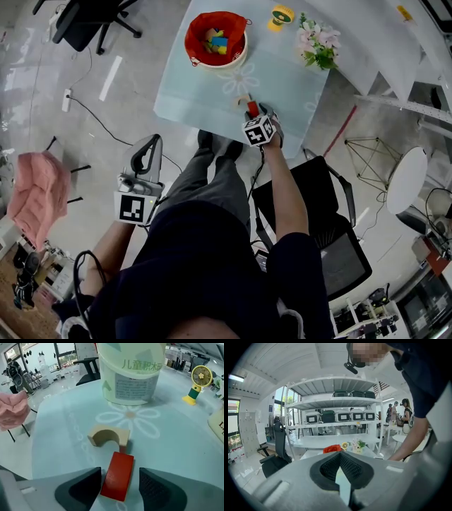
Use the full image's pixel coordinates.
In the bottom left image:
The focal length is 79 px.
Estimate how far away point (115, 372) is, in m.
0.152
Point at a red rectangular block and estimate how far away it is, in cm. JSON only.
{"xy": [117, 476], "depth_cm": 9.4}
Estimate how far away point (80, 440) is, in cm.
14.0
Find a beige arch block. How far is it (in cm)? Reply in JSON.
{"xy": [108, 437], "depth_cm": 13.7}
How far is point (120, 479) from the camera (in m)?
0.091
